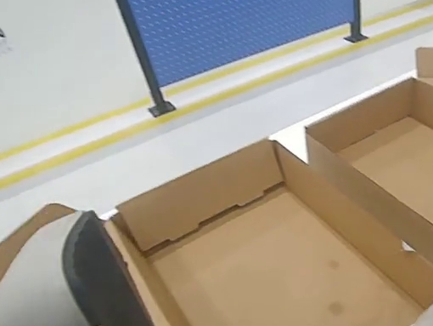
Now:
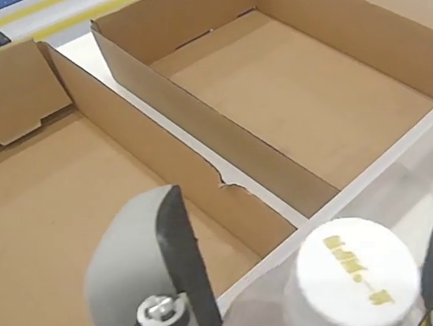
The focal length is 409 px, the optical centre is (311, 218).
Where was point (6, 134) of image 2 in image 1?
[243, 199]
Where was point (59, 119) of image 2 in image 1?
[274, 191]
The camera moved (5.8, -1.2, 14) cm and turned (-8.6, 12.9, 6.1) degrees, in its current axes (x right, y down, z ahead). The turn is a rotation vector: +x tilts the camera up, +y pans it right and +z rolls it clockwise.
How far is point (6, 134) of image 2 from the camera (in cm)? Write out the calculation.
In image 1: (243, 199)
Lens distortion: too large to triangulate
Depth by eye: about 35.1 cm
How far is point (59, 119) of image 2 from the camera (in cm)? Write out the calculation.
In image 1: (274, 191)
Lens distortion: too large to triangulate
Depth by eye: about 38.2 cm
